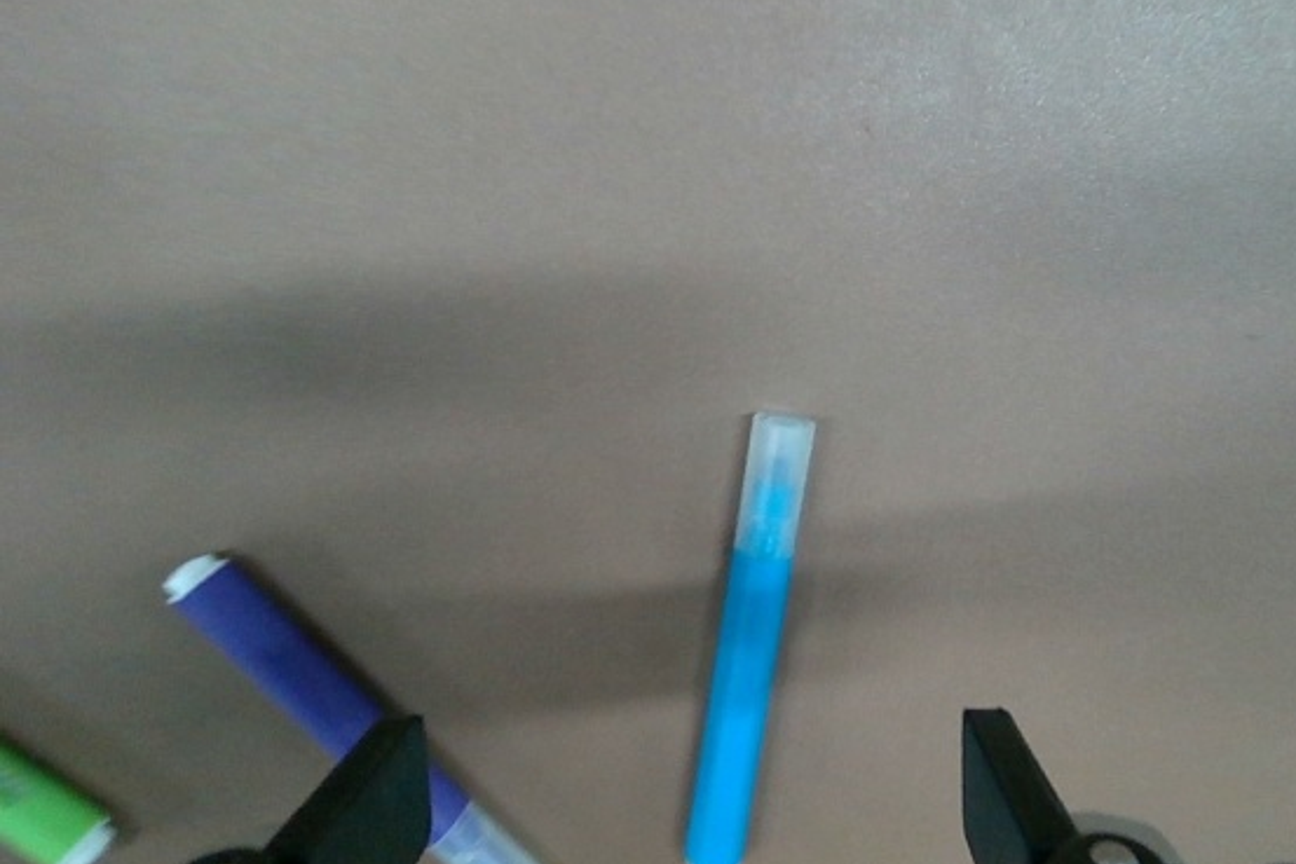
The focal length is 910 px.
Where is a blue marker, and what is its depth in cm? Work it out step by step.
Position in the image: (779, 457)
Endpoints: (718, 647), (776, 656)
Size in pixels = √((776 − 718)² + (656 − 647)²) = 59 px
Actual size ≈ 1.5 cm
Distance from the camera = focal length × actual size ÷ size in pixels = 910 × 1.5 ÷ 59 = 23.1 cm
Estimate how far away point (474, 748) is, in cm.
24.8
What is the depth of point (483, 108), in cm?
21.2
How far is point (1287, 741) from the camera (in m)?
0.252
